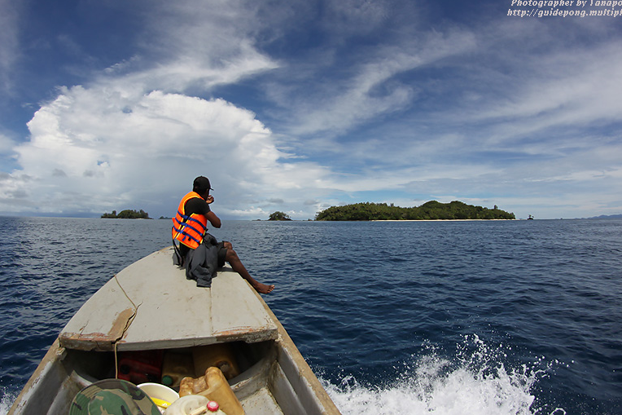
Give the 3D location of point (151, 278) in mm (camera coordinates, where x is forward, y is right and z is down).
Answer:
(5315, -2547, 1152)

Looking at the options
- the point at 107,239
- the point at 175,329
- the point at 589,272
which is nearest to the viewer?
the point at 175,329

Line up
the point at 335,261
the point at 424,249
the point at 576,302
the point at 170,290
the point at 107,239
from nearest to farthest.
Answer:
the point at 170,290, the point at 576,302, the point at 335,261, the point at 424,249, the point at 107,239

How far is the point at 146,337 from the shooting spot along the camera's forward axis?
3591 millimetres

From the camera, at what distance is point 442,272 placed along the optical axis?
53.3 feet

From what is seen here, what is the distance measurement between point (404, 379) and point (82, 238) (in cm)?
3842

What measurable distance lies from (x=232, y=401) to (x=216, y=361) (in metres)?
0.84

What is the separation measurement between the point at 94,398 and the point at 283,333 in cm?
219

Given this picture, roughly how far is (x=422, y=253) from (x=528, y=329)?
1646 centimetres

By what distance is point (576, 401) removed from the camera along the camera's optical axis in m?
5.10

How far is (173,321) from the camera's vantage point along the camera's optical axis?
392 cm

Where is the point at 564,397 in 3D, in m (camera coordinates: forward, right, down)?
(5.22, 4.29, 3.22)

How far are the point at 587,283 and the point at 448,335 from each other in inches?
385

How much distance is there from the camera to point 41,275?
15028 mm

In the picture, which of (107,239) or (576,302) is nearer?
(576,302)

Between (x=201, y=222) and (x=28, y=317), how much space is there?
25.8 ft

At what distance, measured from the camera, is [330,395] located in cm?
551

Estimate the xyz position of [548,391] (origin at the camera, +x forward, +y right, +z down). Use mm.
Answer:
(5396, 4142, 3218)

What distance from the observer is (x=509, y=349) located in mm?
7098

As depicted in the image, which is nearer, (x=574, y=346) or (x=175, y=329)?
(x=175, y=329)

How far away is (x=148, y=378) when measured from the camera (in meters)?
4.11

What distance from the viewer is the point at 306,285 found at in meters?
13.6

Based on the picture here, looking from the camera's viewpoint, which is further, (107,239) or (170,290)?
(107,239)
